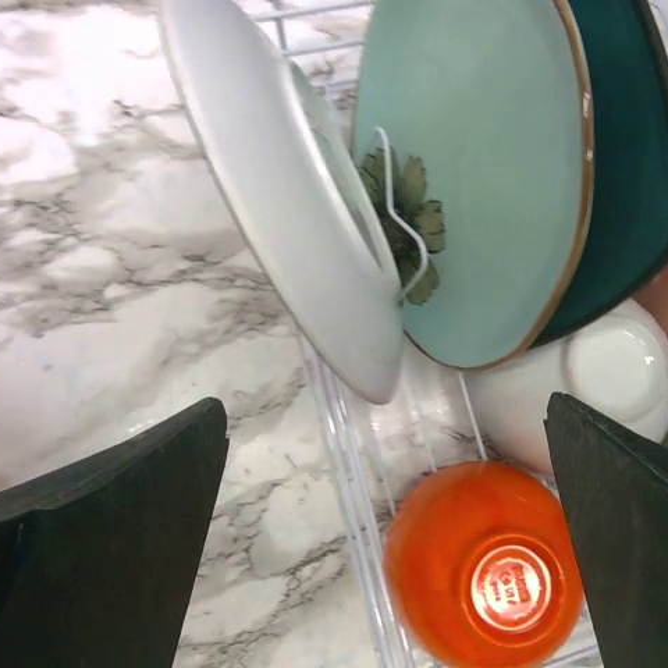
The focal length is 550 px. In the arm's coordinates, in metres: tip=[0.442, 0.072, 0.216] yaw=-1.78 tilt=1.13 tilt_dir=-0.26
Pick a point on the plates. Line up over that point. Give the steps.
Plates: at (472, 181)
Spot straight below the gripper: (365, 448)
Offset right in the image ~ 0.047 m
Offset up in the image ~ 0.119 m
Image right, in the arm's axes = (cos(yaw), sin(yaw)) = (cos(-1.78), sin(-1.78)) = (-0.208, -0.978)
Image up, in the arm's axes = (-sin(yaw), cos(yaw)) = (0.978, -0.208)
Move = offset right * image right + offset up * image up = 0.047 * (-0.208, -0.978) + 0.119 * (0.978, -0.208) = (0.107, -0.071) m
Goal = tip + move = (0.442, 0.072) + (0.107, -0.071) = (0.549, 0.001) m
Length of the move = sqrt(0.107**2 + (-0.071)**2) = 0.128 m
Lined up to begin with (within 0.02 m)? 0.128 >= 0.02, so no
